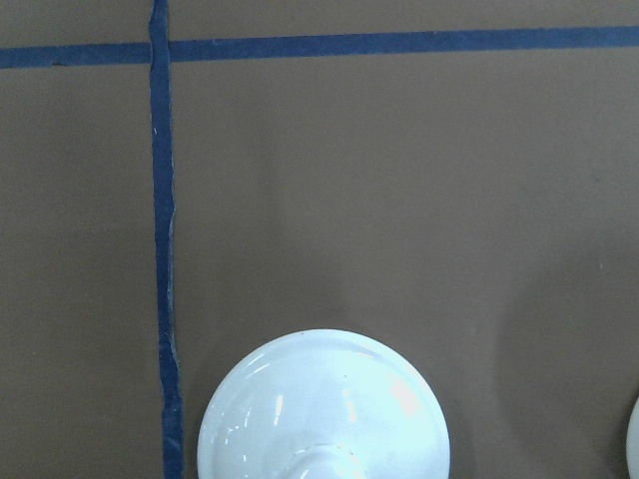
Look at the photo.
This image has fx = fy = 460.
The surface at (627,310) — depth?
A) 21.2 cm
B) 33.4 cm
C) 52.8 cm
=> A)
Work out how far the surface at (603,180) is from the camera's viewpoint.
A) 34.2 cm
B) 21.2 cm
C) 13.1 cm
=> B)
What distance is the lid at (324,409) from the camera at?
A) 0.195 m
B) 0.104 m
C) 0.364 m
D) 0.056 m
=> A)
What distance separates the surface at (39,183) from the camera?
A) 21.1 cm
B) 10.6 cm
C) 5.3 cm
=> A)
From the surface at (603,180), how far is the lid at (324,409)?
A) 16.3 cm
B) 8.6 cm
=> A)
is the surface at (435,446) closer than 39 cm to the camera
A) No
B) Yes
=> B)
